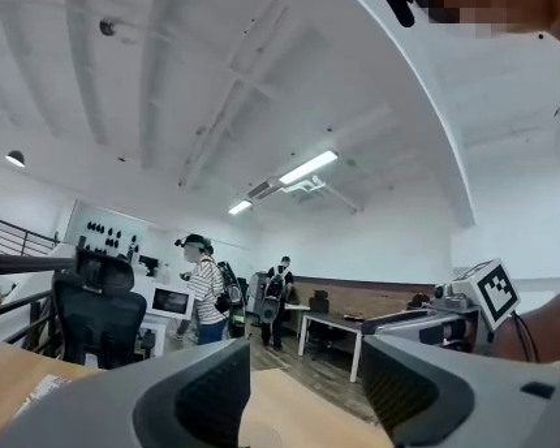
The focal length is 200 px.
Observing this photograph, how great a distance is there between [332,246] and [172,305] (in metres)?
3.248

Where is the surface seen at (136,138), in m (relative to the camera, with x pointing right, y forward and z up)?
(-3.338, 3.976, 2.007)

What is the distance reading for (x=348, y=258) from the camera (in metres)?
3.556

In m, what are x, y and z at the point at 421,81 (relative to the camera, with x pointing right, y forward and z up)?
(0.646, 0.700, 0.710)

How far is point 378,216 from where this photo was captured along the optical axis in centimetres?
328.3

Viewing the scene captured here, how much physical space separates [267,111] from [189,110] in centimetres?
142.3

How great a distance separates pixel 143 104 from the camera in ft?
9.474

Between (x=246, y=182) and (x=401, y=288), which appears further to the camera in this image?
(x=246, y=182)

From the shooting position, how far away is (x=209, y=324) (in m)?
1.629

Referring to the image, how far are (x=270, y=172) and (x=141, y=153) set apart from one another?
320.1 centimetres

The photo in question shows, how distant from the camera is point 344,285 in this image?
137.69 inches

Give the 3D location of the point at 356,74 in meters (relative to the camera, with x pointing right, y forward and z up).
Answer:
(0.814, 1.887, 1.736)

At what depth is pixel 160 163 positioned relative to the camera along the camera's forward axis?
4944 mm

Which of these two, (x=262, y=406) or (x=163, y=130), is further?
(x=163, y=130)

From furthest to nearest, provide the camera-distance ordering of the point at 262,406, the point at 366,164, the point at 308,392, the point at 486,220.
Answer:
the point at 366,164, the point at 486,220, the point at 308,392, the point at 262,406

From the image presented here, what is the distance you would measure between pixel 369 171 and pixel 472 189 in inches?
59.38

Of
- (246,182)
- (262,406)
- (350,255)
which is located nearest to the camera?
(262,406)

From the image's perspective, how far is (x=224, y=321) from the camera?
5.589 feet

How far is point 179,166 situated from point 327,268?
4493 mm

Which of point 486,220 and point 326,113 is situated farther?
point 326,113

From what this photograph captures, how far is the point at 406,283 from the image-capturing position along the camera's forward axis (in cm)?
251.1

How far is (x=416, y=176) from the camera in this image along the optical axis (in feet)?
9.287

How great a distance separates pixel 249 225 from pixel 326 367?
4.399 m
